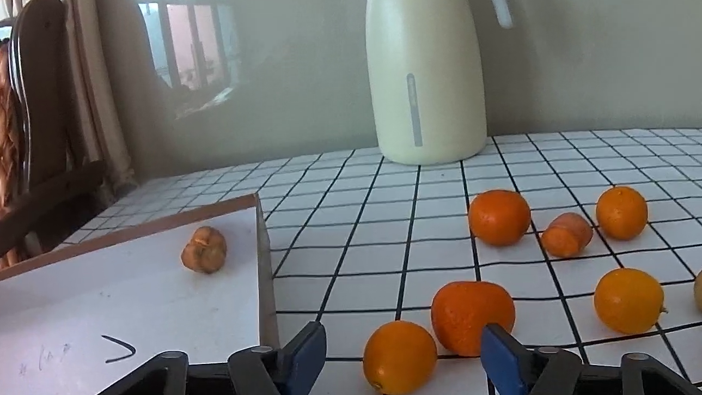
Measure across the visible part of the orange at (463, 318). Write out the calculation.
True size ≈ 3.9 cm
Opposite edges: (431, 318), (514, 318)
Size in pixels = 514 - 431 = 83 px
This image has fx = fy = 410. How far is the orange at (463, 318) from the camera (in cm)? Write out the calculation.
Distance from the camera = focal length × true size / size in pixels = 410 × 3.9 / 83 = 19.3 cm
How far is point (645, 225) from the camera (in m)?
0.251
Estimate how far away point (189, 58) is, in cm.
54.4
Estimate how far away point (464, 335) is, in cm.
17.8
